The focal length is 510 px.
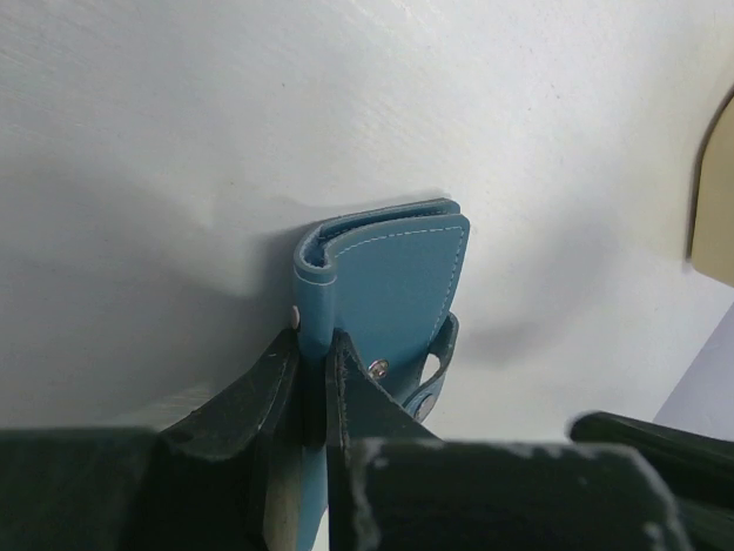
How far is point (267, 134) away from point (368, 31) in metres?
0.034

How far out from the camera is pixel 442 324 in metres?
0.185

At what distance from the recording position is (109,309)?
0.352 ft

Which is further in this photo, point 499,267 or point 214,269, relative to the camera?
point 499,267

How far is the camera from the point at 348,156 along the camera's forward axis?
0.133 meters

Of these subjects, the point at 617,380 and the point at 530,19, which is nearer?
the point at 530,19

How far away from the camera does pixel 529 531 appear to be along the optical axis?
3.0cm

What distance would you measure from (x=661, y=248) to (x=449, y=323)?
0.775 ft

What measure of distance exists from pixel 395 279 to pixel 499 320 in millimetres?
105

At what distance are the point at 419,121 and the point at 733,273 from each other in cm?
33.5

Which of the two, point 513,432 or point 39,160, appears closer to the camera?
point 39,160

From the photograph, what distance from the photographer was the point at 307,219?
13.3 cm

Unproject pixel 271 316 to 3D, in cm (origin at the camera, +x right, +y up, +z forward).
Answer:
(-2.7, -1.1, 14.1)

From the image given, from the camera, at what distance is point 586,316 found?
31.8cm

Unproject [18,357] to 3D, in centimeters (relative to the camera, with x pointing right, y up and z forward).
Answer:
(-7.1, -1.7, 9.8)

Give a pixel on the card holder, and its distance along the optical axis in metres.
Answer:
[395, 290], 0.155 metres

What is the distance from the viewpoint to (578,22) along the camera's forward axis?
0.566 feet

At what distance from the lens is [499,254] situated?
8.32 inches
